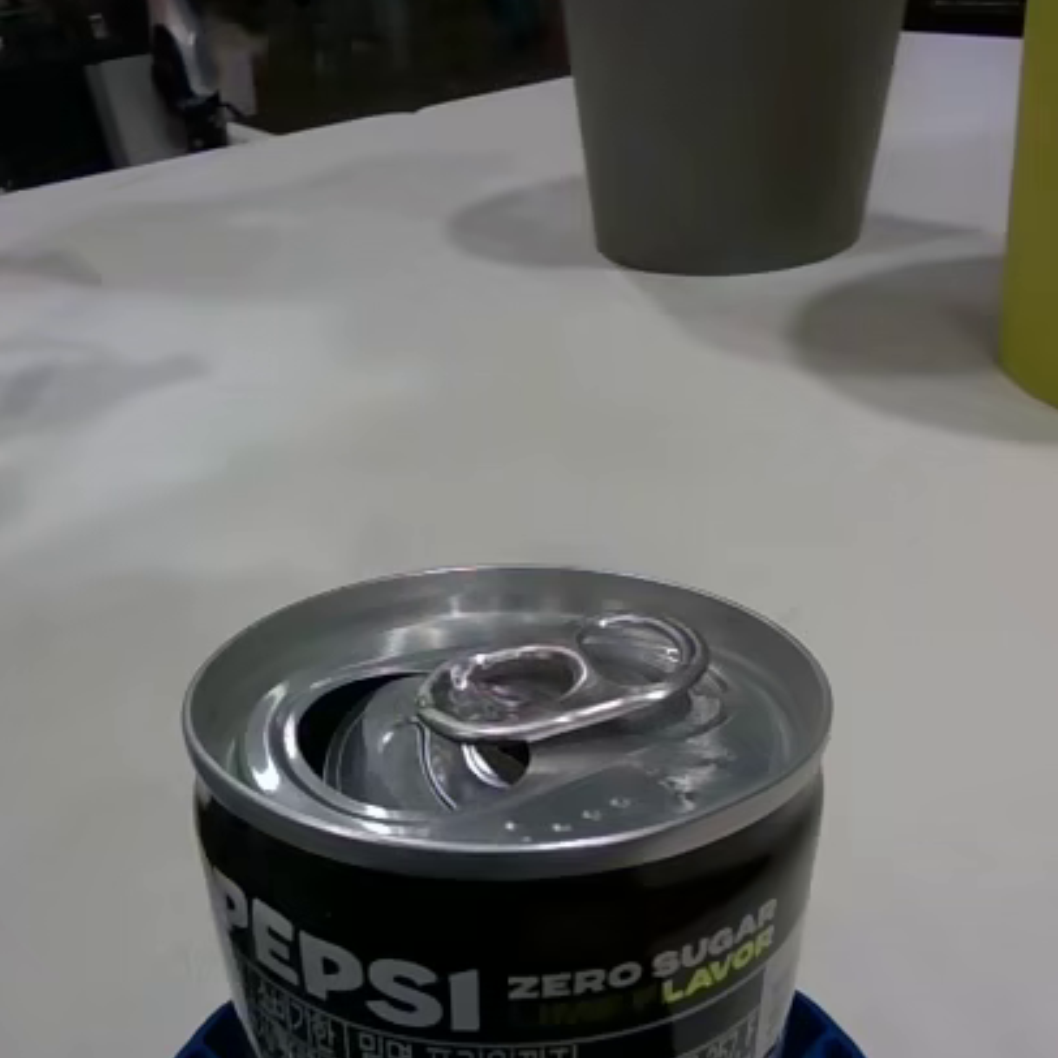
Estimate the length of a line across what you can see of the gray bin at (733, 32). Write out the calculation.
True size: about 16.2 cm
Edge pixels: (571, 44), (895, 44)
Size in the image = 895 - 571 = 324 px
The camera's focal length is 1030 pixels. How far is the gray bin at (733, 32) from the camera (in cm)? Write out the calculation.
Depth = focal length * true size / size in the image = 1030 * 16.2 / 324 = 51.5 cm
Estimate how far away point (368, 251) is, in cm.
65.6
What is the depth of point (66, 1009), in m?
0.212
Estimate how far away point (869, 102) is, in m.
0.518
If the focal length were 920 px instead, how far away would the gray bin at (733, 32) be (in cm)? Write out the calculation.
Depth = focal length * true size / size in the image = 920 * 16.2 / 324 = 46.0 cm
